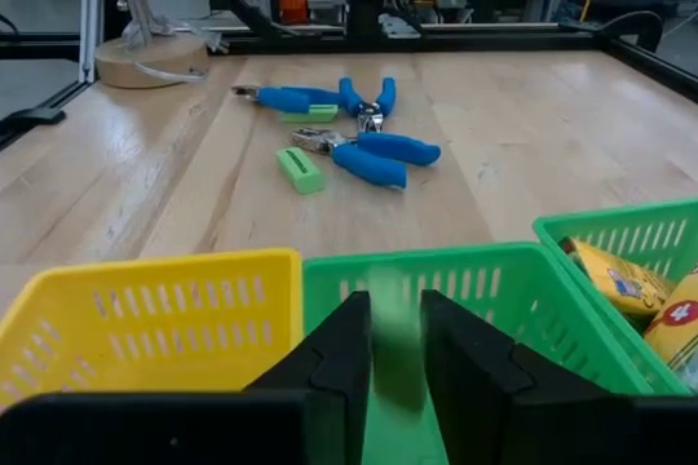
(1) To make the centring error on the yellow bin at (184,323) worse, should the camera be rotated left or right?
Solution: Right
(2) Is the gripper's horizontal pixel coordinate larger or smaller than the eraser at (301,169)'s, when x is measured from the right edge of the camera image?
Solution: Smaller
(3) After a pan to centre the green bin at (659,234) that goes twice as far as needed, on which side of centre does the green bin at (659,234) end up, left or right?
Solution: Left
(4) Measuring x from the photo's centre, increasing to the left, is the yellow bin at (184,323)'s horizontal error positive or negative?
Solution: Positive
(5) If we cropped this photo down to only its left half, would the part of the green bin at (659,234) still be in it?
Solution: No
